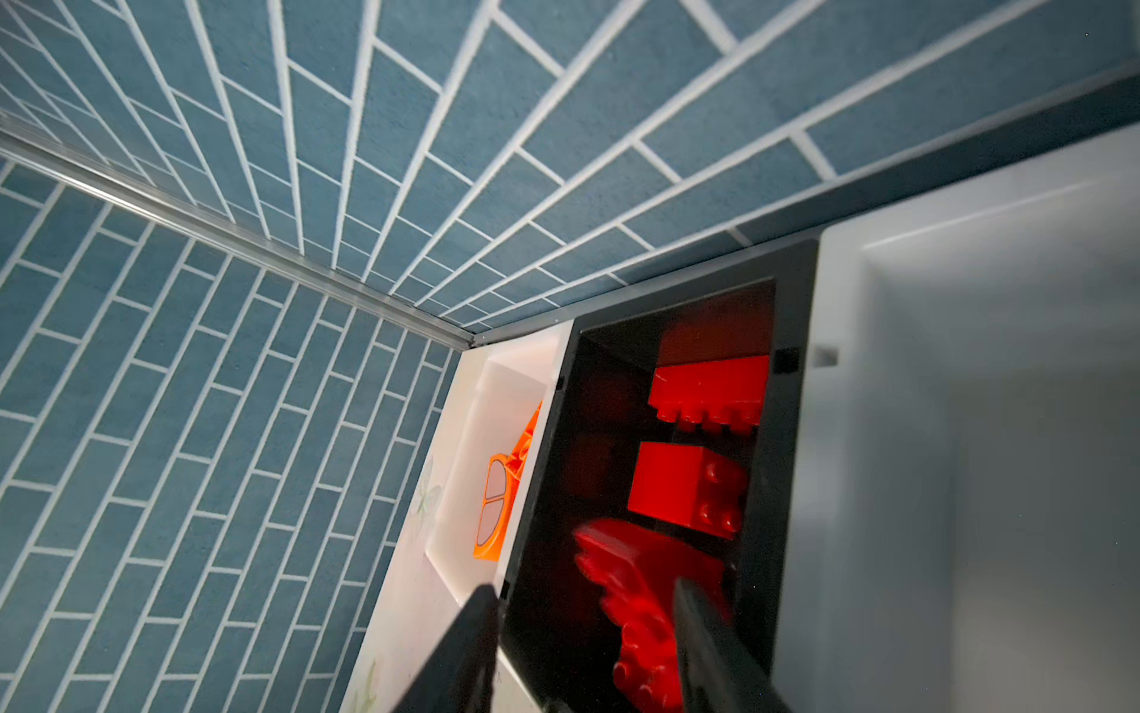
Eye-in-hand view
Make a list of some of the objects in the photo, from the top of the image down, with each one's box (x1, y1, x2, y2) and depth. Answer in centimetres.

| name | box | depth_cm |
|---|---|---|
| white plastic bin | [773, 127, 1140, 713] | 12.1 |
| black plastic bin | [501, 239, 818, 711] | 18.1 |
| white plastic bin | [426, 323, 571, 603] | 30.4 |
| red toy brick | [649, 355, 769, 435] | 17.9 |
| orange scissors | [473, 403, 542, 561] | 26.5 |
| red toy brick | [628, 443, 748, 540] | 16.9 |

